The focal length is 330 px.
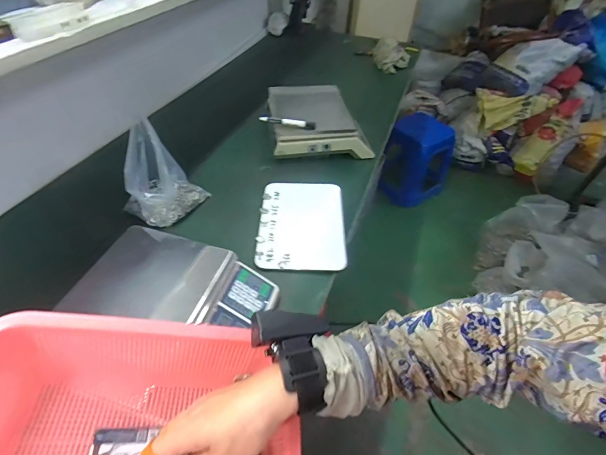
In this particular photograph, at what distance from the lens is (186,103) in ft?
4.55

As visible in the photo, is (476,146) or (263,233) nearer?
(263,233)

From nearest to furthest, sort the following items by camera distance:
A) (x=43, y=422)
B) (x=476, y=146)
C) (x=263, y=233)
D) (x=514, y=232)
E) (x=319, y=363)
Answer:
1. (x=319, y=363)
2. (x=43, y=422)
3. (x=263, y=233)
4. (x=514, y=232)
5. (x=476, y=146)

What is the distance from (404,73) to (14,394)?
1.70 m

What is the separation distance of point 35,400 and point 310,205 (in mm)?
669

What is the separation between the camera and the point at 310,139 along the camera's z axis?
0.98m

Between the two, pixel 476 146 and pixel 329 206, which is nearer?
pixel 329 206

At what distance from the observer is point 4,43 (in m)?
0.43

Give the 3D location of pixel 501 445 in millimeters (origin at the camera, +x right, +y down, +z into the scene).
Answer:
(597, 654, 998)

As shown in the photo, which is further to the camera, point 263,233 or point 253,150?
point 253,150

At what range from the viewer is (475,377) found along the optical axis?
28.4 centimetres

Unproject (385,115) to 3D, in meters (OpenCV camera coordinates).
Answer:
(0.423, -0.575, 1.708)

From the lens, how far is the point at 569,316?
25.3 cm

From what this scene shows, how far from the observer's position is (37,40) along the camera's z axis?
45.7 centimetres

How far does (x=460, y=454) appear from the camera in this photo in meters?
1.04

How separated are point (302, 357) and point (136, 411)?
184 mm

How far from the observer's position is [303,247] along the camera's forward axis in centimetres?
77.2

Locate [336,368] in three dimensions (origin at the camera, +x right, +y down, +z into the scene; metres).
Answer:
(0.026, 0.110, 0.258)

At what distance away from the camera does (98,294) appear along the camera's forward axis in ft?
1.86

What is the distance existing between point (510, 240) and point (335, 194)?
138.3 cm

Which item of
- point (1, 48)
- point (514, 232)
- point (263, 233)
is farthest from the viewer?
point (514, 232)

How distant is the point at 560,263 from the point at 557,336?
152.6 centimetres
